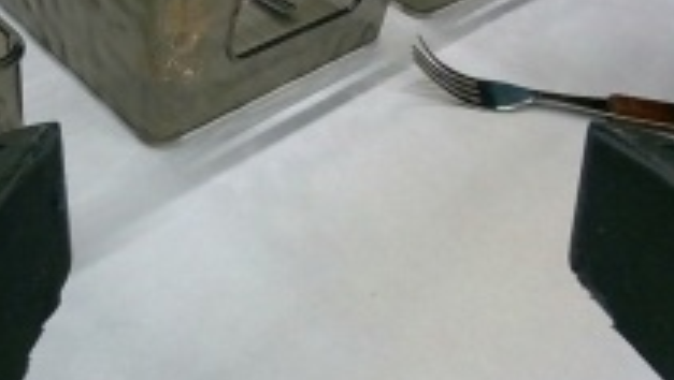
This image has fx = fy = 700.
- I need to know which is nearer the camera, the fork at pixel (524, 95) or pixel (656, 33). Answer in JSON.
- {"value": "fork at pixel (524, 95)"}
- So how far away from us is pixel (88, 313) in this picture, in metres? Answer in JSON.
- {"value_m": 0.223}
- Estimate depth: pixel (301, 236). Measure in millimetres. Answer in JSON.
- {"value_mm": 264}
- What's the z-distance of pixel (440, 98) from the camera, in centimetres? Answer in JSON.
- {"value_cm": 34.3}
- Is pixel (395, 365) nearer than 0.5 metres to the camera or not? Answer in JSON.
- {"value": true}
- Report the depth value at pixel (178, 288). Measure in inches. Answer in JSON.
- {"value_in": 9.3}
